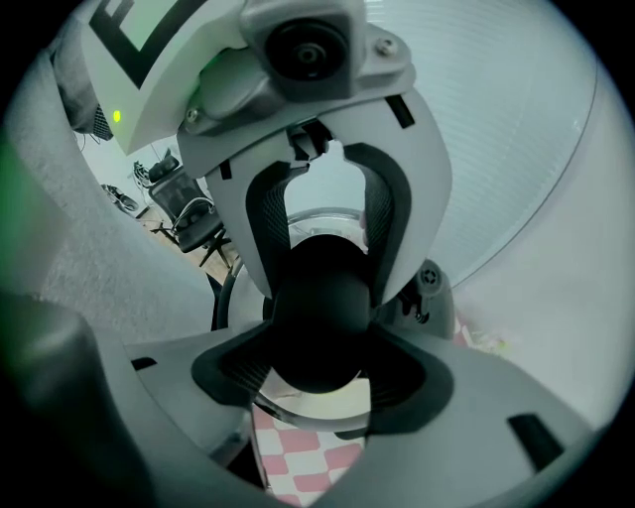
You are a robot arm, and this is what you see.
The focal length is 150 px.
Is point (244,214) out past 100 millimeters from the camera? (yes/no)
No.
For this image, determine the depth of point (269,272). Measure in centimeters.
Point (269,272) sits about 10.4 centimeters away.
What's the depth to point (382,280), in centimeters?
About 9.4 centimeters from the camera.
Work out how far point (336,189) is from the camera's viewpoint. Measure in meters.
Point (336,189) sits about 0.535 meters away.
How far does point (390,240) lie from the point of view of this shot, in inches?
That's 3.1 inches.
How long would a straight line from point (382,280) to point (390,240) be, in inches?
My estimate is 1.2 inches.
